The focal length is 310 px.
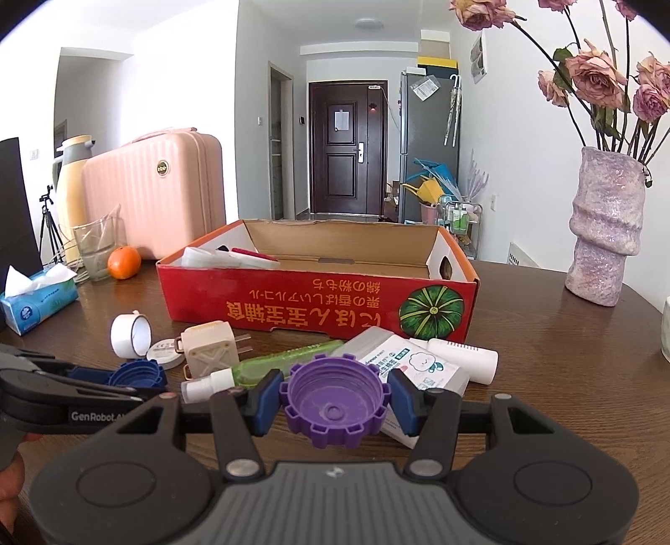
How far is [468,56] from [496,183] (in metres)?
1.34

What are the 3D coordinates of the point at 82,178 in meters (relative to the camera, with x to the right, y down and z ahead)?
(-0.527, -0.258, 0.448)

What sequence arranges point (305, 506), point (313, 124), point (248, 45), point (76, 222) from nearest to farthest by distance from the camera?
1. point (305, 506)
2. point (76, 222)
3. point (248, 45)
4. point (313, 124)

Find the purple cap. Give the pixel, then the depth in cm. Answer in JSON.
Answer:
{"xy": [335, 404], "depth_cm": 13.5}

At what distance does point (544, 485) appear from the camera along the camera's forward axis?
4.3 centimetres

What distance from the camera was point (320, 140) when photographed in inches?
168.18

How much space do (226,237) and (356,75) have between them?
4598 millimetres

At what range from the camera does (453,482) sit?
52 mm

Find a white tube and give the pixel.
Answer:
(465, 360)

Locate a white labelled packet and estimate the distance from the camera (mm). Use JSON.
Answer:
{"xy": [418, 369], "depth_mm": 195}

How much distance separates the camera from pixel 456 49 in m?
2.14

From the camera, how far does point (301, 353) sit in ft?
0.77

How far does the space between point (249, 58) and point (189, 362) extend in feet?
10.69

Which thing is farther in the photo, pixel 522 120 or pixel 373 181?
pixel 373 181

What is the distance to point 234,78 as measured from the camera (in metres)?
2.14

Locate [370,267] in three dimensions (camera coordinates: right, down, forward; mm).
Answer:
(55, -56, 485)

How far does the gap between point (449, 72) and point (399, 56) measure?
1.82m

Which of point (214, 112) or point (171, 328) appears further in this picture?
point (214, 112)

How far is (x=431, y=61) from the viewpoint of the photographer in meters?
2.27

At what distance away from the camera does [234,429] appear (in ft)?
0.23
